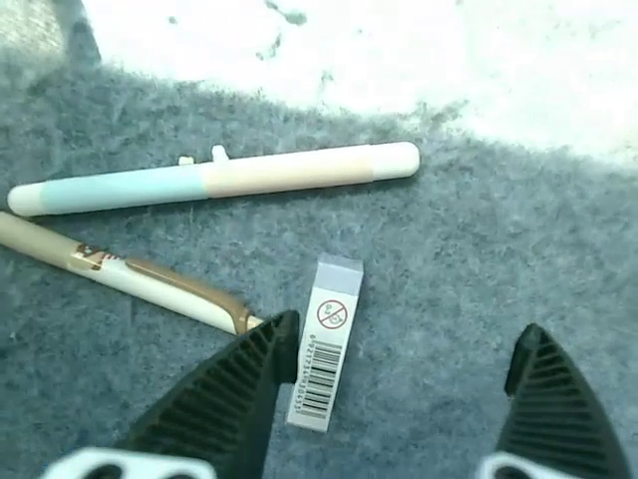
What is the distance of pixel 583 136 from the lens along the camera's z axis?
5.87 inches

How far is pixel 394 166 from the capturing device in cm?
14.6

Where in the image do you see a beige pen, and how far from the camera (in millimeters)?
[120,275], 156 millimeters

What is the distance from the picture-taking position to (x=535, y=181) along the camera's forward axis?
0.498ft

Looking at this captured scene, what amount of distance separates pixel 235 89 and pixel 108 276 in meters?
0.078

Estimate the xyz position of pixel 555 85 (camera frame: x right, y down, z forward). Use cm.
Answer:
(7.4, -5.1, 14.7)

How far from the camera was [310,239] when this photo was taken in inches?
6.26

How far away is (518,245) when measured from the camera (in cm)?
15.5

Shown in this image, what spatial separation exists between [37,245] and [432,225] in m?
0.138

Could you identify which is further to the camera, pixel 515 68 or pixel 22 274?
pixel 22 274

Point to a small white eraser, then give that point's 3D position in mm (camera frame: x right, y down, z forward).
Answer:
(324,356), at (-2, 39, 151)

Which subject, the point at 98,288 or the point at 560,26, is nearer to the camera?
the point at 560,26

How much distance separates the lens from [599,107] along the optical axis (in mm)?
147

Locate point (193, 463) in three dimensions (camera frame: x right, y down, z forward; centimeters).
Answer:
(-2.2, 3.6, 7.2)

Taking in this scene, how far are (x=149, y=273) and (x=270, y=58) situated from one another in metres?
0.085

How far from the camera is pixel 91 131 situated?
0.520 feet

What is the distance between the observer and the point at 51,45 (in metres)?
0.155

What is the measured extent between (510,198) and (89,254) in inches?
5.77
